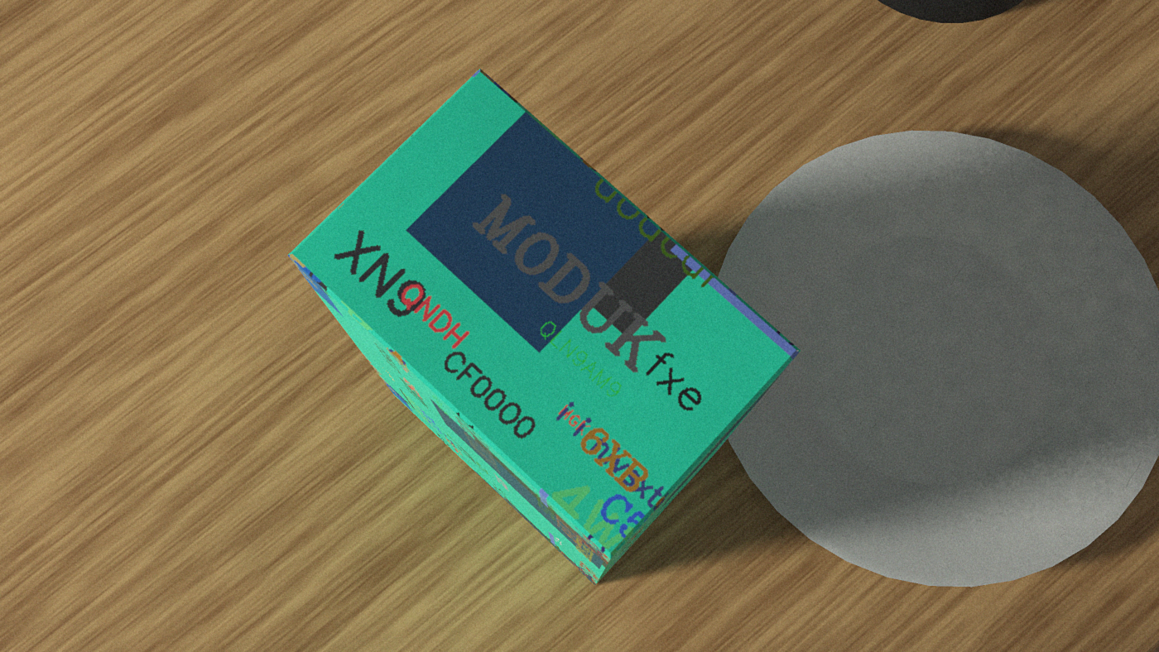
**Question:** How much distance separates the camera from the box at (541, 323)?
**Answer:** around 10.4 inches

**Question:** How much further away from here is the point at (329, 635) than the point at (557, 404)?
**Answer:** around 6.0 inches

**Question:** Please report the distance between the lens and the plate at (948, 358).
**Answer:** around 17.0 inches

